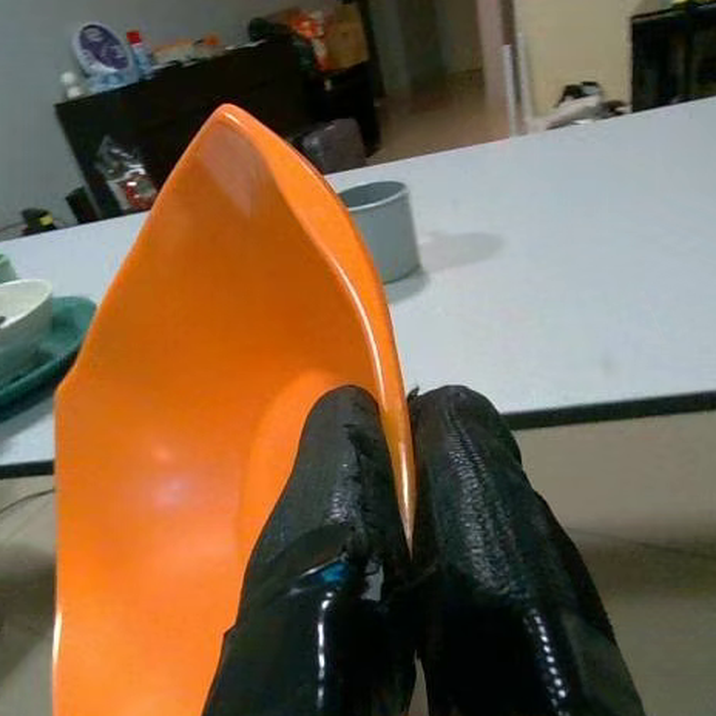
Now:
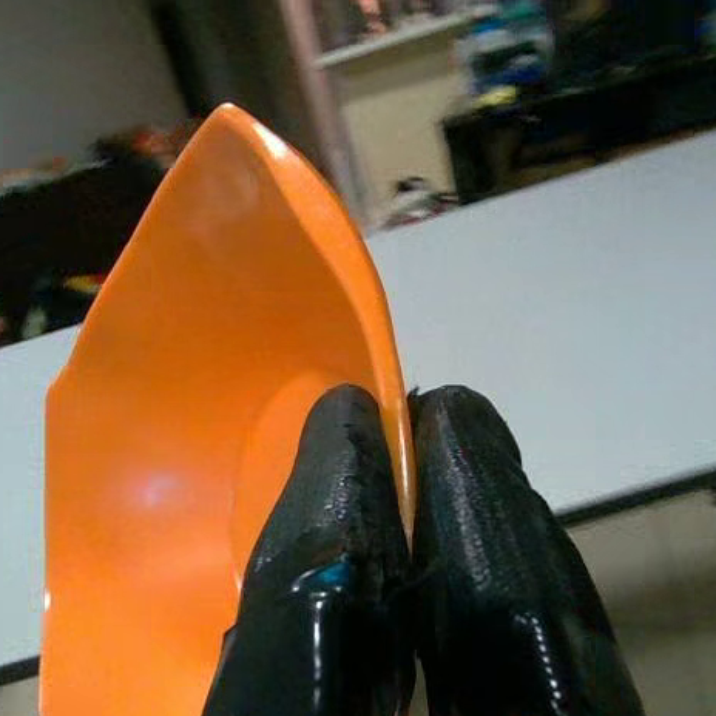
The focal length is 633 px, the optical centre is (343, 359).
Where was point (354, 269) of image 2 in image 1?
moved
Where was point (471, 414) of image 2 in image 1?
on the gripper
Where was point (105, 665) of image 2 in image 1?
hidden
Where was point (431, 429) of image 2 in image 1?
on the gripper
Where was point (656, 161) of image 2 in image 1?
out of view
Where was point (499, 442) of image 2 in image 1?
on the gripper
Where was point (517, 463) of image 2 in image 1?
on the gripper
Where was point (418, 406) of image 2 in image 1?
on the gripper
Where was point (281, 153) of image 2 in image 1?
moved
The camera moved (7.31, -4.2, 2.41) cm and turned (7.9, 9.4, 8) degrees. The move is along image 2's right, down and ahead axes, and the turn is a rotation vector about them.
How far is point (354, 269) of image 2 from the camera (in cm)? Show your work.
Match in image 1: it moved, so can't triangulate
Depth by eye: about 9.2 cm
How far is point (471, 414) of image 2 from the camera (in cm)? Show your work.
Match in image 1: it moves with the camera, so can't triangulate
Depth by eye: about 8.2 cm
